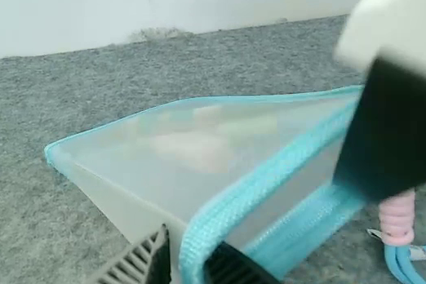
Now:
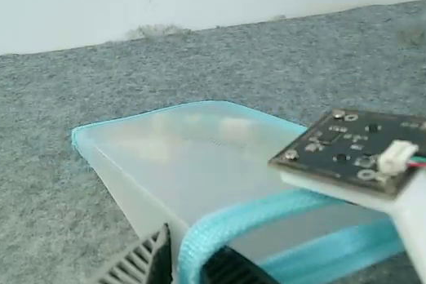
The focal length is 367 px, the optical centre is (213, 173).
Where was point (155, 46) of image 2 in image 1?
[157, 49]
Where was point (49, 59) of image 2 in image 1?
[52, 62]
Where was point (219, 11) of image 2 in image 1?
[221, 14]
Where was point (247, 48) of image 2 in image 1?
[249, 51]
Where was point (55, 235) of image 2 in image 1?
[57, 237]
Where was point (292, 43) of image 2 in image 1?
[294, 47]
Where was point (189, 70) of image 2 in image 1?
[191, 73]
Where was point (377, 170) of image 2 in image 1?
moved
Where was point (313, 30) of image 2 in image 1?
[315, 34]
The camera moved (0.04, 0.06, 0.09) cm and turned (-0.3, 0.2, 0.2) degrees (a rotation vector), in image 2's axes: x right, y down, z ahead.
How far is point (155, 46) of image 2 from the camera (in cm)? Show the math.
Same point in image 1: (157, 49)
Lens distortion: small
Corrected for the turn = (157, 49) rotated by (0.3, -0.2, -0.2) degrees = (155, 47)
Shift in y = 47 - 46 = 1 px, too small to triangulate
Estimated depth ≈ 40.3 cm
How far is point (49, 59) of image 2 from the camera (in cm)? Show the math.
Same point in image 1: (52, 62)
Lens distortion: small
Corrected for the turn = (52, 62) rotated by (0.3, -0.2, -0.2) degrees = (50, 60)
Shift in x = 50 - 49 = 1 px, too small to triangulate
Estimated depth ≈ 38.9 cm
